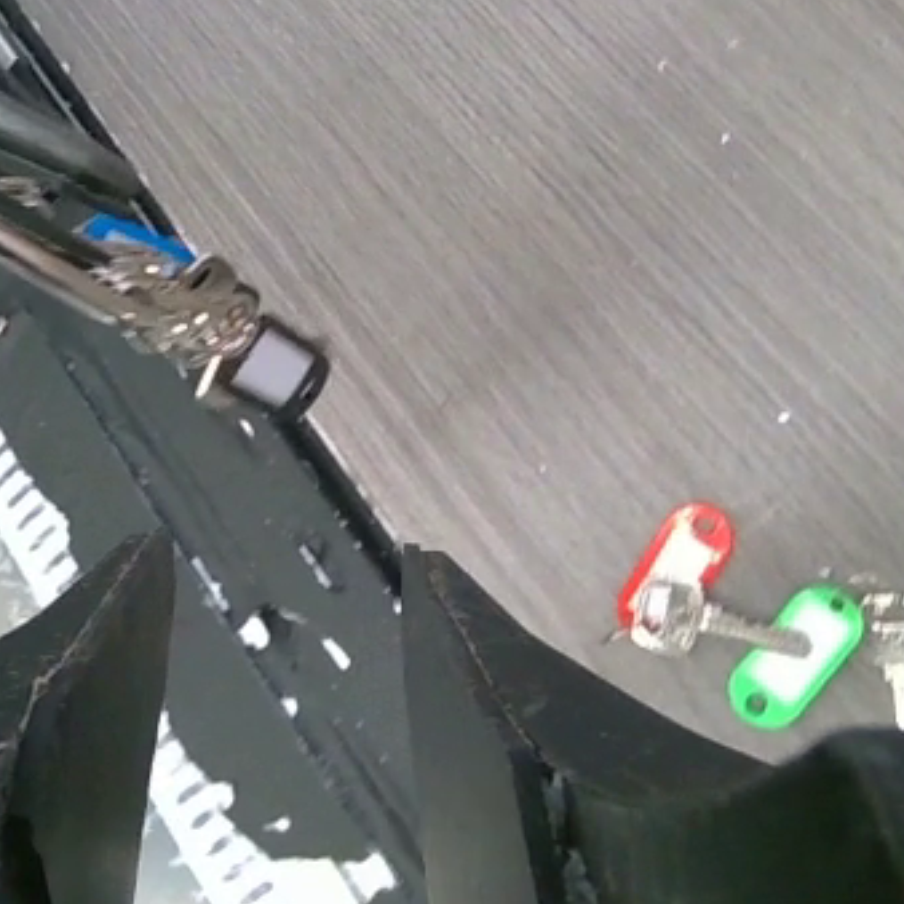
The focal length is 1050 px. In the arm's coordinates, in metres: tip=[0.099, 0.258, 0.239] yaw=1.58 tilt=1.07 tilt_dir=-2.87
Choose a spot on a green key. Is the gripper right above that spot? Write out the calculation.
Green key: at (774, 686)
Spot straight below the gripper: (576, 580)
Error right in the picture ≈ 0.059 m
Error up in the picture ≈ -0.032 m
Picture right, in the arm's axes = (cos(yaw), sin(yaw)) = (cos(1.58), sin(1.58)) = (-0.009, 1.000)
Picture up, in the arm's axes = (-sin(yaw), cos(yaw)) = (-1.000, -0.009)
Move = error right · picture right + error up · picture up = 0.059 · (-0.009, 1.000) + (-0.032) · (-1.000, -0.009) = (0.031, 0.059) m
Target = tip + move = (0.099, 0.258) + (0.031, 0.059) = (0.130, 0.317) m
Length of the move = √(0.031² + 0.059²) = 0.067 m
Lined up (within 0.02 m)? 0.067 ≥ 0.02, so no
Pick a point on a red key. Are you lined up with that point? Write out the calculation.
Red key: at (691, 544)
Spot straight below the gripper: (576, 580)
Error right in the picture ≈ 0.036 m
Error up in the picture ≈ 0.012 m
Picture right, in the arm's axes = (cos(yaw), sin(yaw)) = (cos(1.58), sin(1.58)) = (-0.009, 1.000)
Picture up, in the arm's axes = (-sin(yaw), cos(yaw)) = (-1.000, -0.009)
Move = error right · picture right + error up · picture up = 0.036 · (-0.009, 1.000) + 0.012 · (-1.000, -0.009) = (-0.012, 0.036) m
Target = tip + move = (0.099, 0.258) + (-0.012, 0.036) = (0.087, 0.294) m
Length of the move = √((-0.012)² + 0.036²) = 0.038 m
Lined up (within 0.02 m)? 0.038 ≥ 0.02, so no
